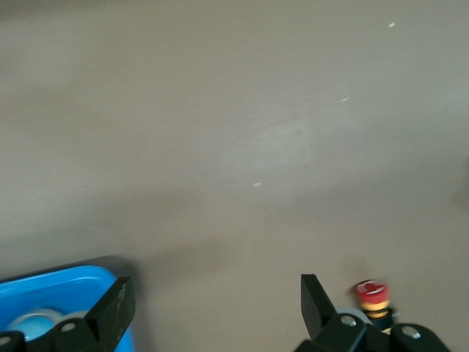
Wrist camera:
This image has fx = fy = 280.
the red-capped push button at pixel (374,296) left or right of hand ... right
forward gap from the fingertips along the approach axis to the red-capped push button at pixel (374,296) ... 7.1 inches
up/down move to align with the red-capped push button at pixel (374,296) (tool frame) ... down 4.5 inches
